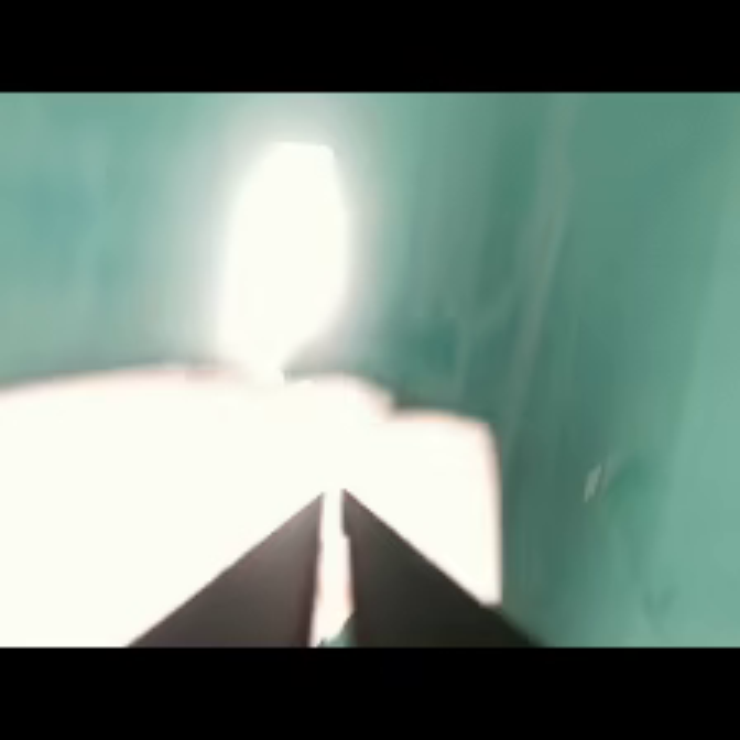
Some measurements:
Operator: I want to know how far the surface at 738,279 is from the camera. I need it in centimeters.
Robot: 30.7 cm
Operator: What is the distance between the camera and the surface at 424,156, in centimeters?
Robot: 29.3 cm
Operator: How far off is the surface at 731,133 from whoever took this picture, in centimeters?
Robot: 30.0 cm
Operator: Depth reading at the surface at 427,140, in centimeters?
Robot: 29.2 cm
